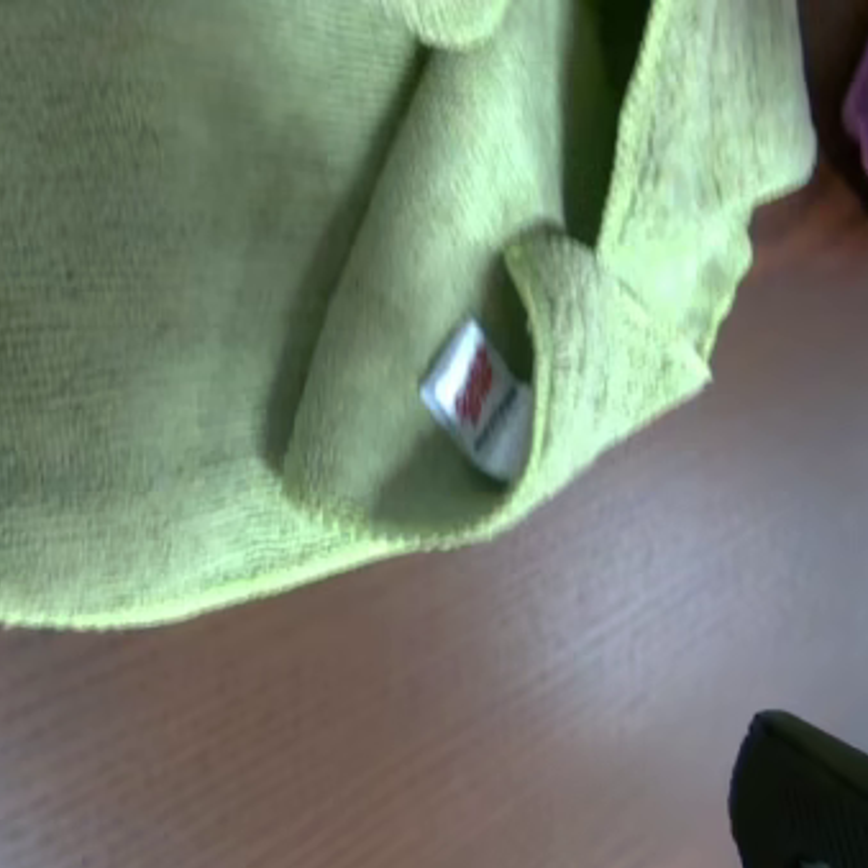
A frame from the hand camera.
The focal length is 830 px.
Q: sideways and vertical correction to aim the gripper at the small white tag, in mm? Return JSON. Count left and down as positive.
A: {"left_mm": -29, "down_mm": -11}
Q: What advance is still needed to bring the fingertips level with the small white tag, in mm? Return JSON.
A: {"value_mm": 82}
